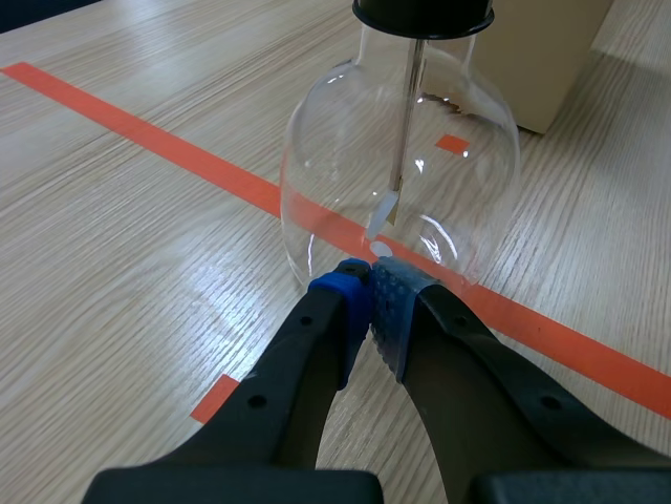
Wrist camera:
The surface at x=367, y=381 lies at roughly 6.5 inches from the camera.
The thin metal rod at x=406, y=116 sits 4.7 inches from the camera.
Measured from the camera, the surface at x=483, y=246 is 8.5 inches away.
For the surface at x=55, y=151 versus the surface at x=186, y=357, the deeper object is the surface at x=55, y=151.
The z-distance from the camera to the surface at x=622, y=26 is 16.2 inches.
